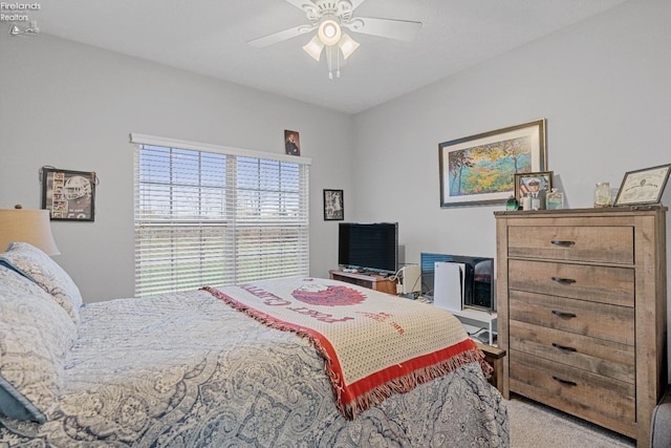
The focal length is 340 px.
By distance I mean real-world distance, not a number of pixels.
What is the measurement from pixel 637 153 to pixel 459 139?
135cm

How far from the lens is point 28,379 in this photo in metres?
0.85

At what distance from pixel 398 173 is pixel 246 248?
190cm

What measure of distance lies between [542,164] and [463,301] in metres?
1.30

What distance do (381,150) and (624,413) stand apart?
3139 mm

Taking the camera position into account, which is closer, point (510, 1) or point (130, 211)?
point (510, 1)

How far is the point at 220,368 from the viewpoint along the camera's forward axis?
1.12 metres

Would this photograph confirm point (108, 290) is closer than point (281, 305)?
No

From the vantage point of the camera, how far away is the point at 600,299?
196 centimetres

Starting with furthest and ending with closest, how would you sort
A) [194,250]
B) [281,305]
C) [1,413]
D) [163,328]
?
[194,250], [281,305], [163,328], [1,413]

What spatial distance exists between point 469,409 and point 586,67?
2490 mm

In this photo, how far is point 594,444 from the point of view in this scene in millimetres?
1868

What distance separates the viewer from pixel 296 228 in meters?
3.99

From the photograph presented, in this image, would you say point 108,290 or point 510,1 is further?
point 108,290

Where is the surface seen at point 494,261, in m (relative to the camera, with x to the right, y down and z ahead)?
(1.37, 0.33, 2.91)

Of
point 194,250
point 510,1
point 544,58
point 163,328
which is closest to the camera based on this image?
point 163,328

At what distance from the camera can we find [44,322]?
107 centimetres

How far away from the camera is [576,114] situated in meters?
2.50

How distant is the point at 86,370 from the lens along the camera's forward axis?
1.04 m

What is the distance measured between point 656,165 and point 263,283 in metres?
2.71

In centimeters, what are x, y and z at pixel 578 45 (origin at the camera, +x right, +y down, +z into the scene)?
(179, -131, 248)

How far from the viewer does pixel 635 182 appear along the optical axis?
208 centimetres

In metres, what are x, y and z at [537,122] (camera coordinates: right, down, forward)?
(1.62, -0.81, 2.70)
